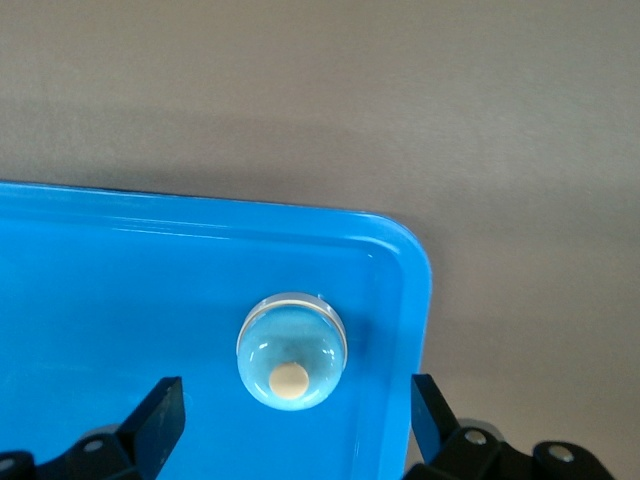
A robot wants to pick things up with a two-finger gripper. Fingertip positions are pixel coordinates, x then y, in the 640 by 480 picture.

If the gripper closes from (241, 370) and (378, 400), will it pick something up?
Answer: No

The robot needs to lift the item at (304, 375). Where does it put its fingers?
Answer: [[219, 332], [361, 354]]

